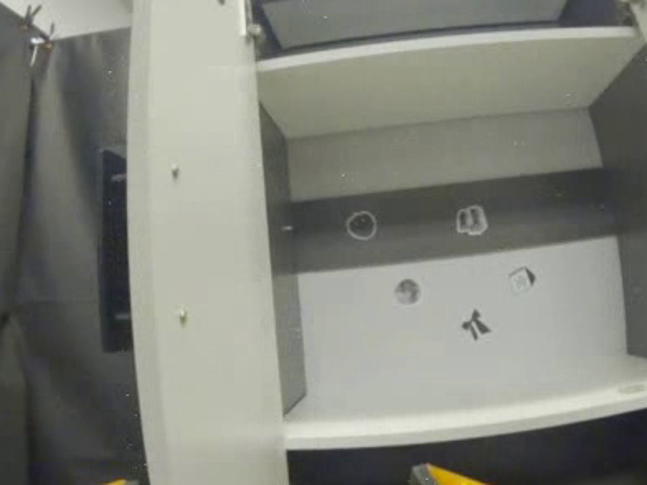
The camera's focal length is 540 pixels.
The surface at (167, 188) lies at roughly 345mm from the camera.
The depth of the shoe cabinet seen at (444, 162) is 782mm.
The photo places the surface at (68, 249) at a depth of 1145mm.
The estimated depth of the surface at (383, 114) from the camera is 758mm.
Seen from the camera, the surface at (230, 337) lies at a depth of 429mm.
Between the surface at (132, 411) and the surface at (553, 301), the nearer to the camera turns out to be the surface at (553, 301).
